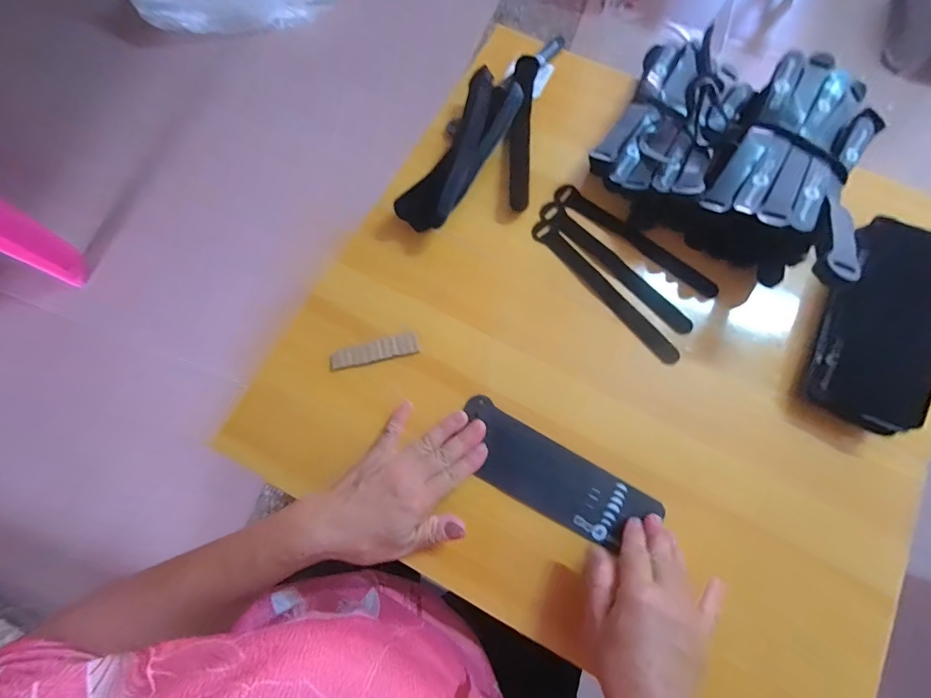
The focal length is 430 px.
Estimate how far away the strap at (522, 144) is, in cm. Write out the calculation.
Edges: (526, 54), (513, 212)
Physical size ≈ 17.7 cm
Apparent size = √((526 - 513)² + (212 - 54)²) = 159 px
Depth = focal length · physical size / apparent size = 430 · 17.7 / 159 = 47.9 cm
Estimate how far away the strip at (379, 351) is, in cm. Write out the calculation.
Edges: (329, 361), (418, 341)
Physical size ≈ 9.0 cm
Apparent size = √((418 - 329)² + (361 - 341)²) = 91 px
Depth = focal length · physical size / apparent size = 430 · 9.0 / 91 = 42.5 cm
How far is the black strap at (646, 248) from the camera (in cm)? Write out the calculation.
Edges: (556, 189), (718, 292)
Physical size ≈ 21.3 cm
Apparent size = √((718 - 556)² + (292 - 189)²) = 192 px
Depth = focal length · physical size / apparent size = 430 · 21.3 / 192 = 47.7 cm
